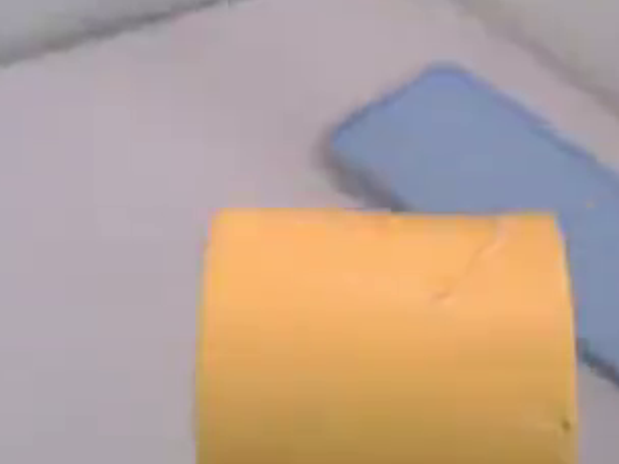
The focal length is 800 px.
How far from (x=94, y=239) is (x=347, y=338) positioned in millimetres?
432

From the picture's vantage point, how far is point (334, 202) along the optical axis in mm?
590

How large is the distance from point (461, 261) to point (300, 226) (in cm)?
1.4

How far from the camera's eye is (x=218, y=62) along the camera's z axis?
26.17 inches

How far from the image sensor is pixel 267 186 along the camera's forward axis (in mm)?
574

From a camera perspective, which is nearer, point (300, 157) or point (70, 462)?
point (70, 462)

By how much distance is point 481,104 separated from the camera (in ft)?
2.576

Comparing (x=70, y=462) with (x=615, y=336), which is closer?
(x=70, y=462)

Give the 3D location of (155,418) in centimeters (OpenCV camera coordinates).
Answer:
(-7.7, 9.4, 40.7)

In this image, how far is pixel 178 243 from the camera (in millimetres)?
500

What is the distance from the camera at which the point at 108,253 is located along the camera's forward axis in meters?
0.474

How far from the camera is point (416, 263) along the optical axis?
6.9 cm

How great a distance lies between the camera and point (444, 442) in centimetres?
6.4

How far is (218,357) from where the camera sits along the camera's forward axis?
66 millimetres

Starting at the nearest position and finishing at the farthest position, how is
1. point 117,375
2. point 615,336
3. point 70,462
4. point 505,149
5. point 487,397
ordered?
1. point 487,397
2. point 70,462
3. point 117,375
4. point 615,336
5. point 505,149

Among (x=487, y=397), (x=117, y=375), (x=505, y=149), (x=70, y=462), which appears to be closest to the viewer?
(x=487, y=397)

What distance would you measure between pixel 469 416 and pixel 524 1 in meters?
0.910

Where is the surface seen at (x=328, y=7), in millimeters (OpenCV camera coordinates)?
(21, -229, 815)

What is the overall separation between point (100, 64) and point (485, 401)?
580mm

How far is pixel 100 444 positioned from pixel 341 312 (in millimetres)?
349

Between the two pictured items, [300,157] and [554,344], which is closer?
[554,344]

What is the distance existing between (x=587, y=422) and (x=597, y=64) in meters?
0.497

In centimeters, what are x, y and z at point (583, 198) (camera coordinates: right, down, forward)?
(25.8, -3.2, 73.1)
